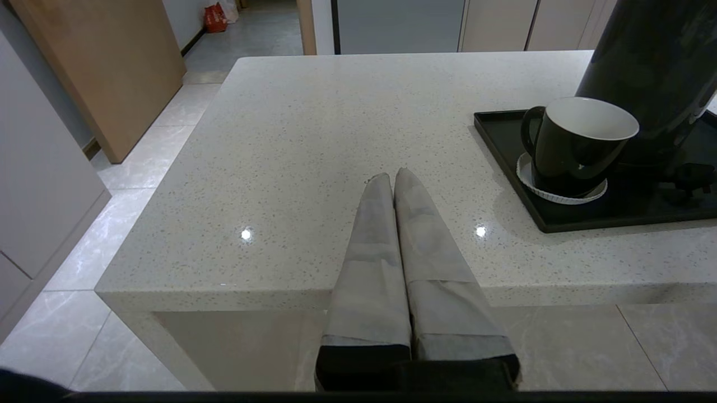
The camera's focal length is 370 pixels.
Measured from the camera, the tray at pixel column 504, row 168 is 18.4 inches away.
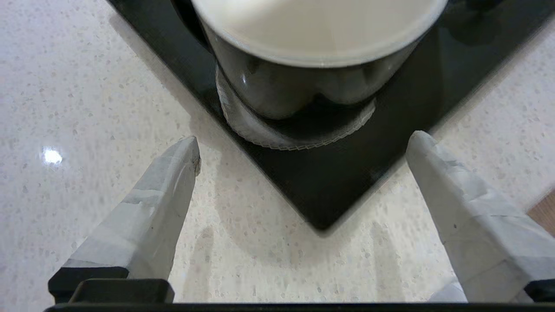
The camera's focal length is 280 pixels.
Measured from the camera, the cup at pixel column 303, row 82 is 3.7 inches away.
